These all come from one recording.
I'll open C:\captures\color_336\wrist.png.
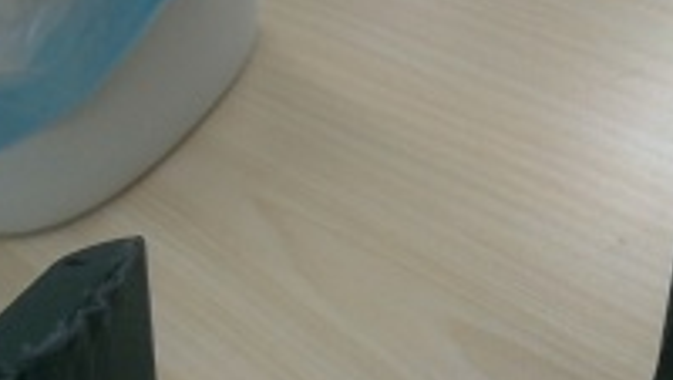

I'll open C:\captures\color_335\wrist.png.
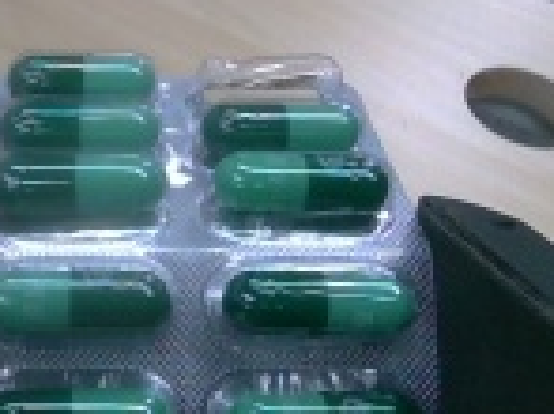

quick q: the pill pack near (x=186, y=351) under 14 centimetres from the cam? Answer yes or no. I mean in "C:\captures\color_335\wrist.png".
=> Yes
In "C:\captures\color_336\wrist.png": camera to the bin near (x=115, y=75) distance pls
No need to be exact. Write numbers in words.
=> Twenty-four centimetres
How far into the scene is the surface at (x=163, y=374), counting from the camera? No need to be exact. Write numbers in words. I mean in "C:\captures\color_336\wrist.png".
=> Twenty-two centimetres
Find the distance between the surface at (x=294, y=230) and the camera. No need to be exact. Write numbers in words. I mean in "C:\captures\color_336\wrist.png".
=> Twenty-six centimetres
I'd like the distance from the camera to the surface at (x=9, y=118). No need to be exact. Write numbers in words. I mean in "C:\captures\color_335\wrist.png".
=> Ten centimetres
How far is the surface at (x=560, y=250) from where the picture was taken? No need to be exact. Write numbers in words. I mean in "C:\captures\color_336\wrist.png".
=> Twenty-five centimetres
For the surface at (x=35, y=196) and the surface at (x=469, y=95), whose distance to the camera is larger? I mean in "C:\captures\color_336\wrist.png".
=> The surface at (x=469, y=95)
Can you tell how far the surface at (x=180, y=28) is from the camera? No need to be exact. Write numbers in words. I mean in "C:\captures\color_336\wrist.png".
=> Twenty-six centimetres
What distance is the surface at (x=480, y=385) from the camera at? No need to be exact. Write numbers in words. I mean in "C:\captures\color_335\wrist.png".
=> Nine centimetres
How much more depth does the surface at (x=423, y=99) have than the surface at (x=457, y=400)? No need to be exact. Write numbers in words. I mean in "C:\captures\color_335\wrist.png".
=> Twenty-eight centimetres
